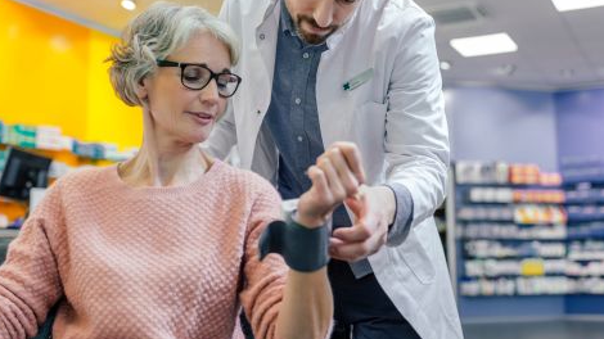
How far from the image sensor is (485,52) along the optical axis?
9.85 meters

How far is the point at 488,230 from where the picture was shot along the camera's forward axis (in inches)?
446

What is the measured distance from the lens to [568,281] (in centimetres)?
1154

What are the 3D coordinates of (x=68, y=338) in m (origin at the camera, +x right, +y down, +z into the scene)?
(-0.44, 0.32, 1.37)

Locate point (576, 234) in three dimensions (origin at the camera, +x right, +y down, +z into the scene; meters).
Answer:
(4.18, 0.99, 11.41)

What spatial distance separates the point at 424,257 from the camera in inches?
65.8

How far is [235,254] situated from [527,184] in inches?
424

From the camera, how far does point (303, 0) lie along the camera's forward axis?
57.8 inches

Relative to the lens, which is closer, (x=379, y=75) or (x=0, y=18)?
(x=379, y=75)

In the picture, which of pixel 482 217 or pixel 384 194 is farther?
pixel 482 217

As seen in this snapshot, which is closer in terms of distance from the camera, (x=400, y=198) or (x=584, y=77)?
(x=400, y=198)

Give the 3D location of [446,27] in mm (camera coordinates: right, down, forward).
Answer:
(1702, -1675, 8715)

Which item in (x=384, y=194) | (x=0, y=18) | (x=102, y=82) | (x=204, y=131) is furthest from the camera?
(x=102, y=82)

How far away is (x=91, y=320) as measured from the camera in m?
1.32

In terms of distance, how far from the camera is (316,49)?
5.43 ft

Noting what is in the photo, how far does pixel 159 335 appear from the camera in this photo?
1282mm

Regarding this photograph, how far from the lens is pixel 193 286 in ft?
4.36

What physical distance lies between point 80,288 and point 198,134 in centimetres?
38

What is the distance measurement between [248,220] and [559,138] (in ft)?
37.4

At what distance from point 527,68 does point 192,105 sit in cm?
1004

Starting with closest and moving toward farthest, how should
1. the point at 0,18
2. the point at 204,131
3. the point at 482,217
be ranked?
the point at 204,131 → the point at 0,18 → the point at 482,217

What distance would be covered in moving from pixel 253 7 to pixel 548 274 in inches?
425

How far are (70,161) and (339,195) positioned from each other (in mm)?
7784
